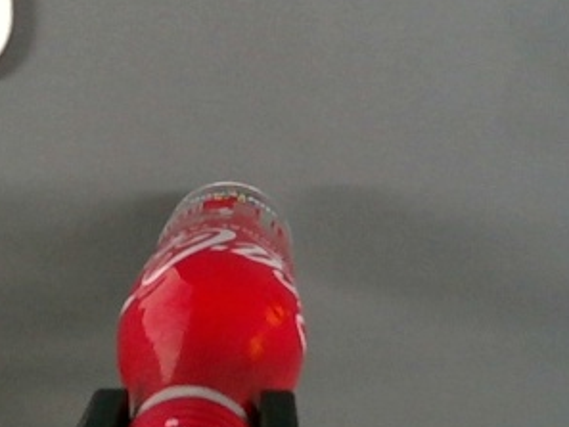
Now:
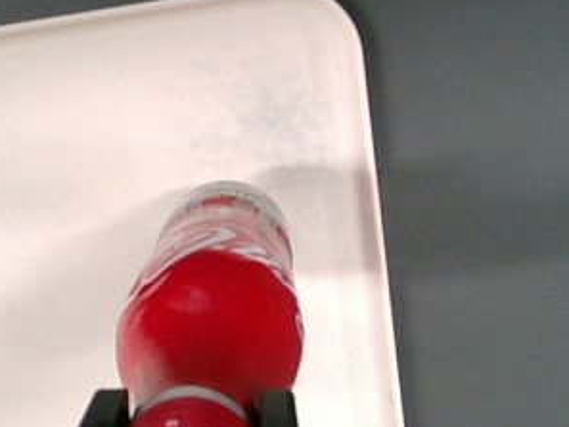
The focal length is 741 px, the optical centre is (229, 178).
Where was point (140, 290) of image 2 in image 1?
moved
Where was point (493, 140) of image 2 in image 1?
out of view
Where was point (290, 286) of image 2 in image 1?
moved
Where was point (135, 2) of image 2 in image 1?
out of view
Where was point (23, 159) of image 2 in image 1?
out of view
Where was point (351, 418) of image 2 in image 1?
out of view
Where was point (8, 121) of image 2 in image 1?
out of view
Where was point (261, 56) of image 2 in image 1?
out of view
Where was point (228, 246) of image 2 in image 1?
moved
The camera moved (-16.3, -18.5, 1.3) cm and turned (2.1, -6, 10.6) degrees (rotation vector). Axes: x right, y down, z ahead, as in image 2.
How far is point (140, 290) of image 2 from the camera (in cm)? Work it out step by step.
In image 1: it moved, so can't triangulate
Estimated depth ≈ 19.7 cm
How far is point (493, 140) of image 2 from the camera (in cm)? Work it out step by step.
In image 1: out of view, so can't triangulate
Estimated depth ≈ 32.4 cm
